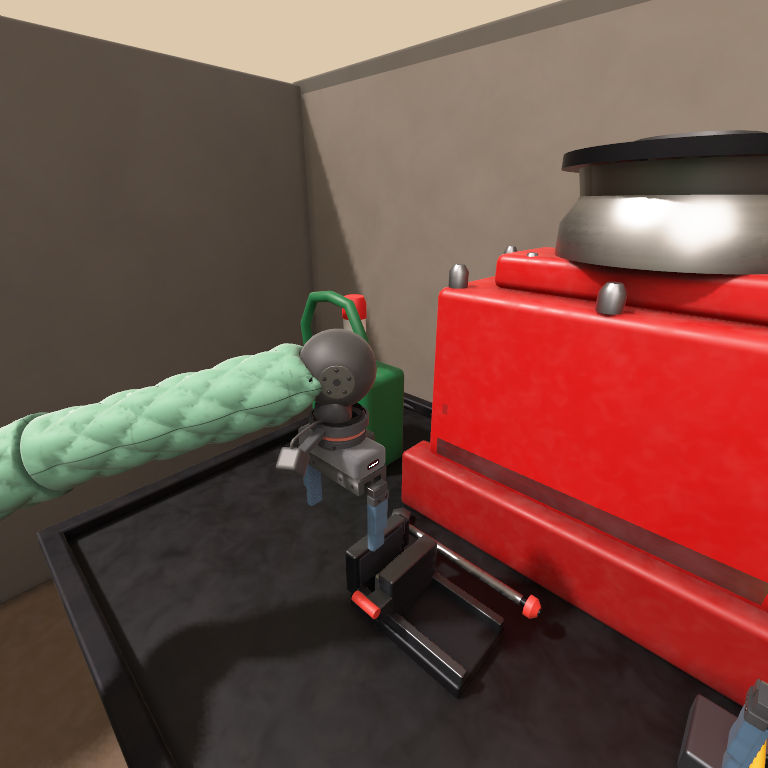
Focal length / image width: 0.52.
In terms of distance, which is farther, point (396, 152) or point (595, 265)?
point (396, 152)

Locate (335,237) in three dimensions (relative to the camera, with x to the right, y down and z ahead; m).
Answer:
(-0.235, -0.710, 2.007)

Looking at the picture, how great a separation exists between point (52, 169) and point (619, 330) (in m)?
1.72

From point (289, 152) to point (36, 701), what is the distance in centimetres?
224.6

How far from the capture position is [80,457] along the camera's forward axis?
1.413 feet

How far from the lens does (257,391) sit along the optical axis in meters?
0.42

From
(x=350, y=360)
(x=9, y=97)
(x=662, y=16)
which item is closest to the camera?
(x=350, y=360)

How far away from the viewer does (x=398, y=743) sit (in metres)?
0.53

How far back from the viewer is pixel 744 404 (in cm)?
49.5

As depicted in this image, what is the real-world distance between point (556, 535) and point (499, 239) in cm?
107.8

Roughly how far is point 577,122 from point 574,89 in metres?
0.09

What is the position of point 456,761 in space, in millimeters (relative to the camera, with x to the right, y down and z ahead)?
(89, 465, 510)

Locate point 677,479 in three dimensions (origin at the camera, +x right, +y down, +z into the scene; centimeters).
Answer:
(40.3, 13.1, 56.9)

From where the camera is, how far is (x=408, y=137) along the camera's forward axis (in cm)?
157.3

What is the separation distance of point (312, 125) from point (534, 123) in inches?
42.60

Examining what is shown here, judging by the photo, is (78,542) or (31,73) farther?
(31,73)

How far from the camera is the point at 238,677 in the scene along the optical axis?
0.60m

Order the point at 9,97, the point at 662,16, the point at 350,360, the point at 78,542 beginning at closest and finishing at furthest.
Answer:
the point at 350,360 → the point at 78,542 → the point at 662,16 → the point at 9,97

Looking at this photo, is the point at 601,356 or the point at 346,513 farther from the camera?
the point at 346,513

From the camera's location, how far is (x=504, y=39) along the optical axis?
125.1 cm

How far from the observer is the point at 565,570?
2.266 ft

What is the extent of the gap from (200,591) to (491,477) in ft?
1.86

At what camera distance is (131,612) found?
69.4cm
